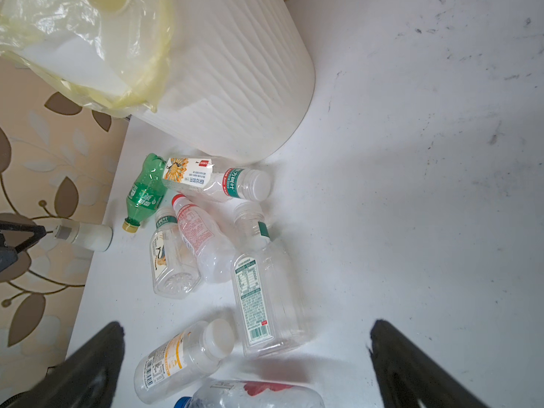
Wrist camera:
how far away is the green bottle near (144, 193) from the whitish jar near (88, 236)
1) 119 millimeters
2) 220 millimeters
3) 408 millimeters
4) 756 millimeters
2)
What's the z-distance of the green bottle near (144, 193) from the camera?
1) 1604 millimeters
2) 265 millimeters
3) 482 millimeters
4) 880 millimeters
3)
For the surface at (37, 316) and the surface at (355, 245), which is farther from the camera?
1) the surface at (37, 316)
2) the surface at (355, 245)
1)
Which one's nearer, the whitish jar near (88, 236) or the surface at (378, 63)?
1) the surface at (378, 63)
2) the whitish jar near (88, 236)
1)
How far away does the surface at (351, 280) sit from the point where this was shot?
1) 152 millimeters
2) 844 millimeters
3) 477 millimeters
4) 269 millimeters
4)
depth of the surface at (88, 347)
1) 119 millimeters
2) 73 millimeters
2)
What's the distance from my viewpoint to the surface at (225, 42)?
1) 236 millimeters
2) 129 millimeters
1)
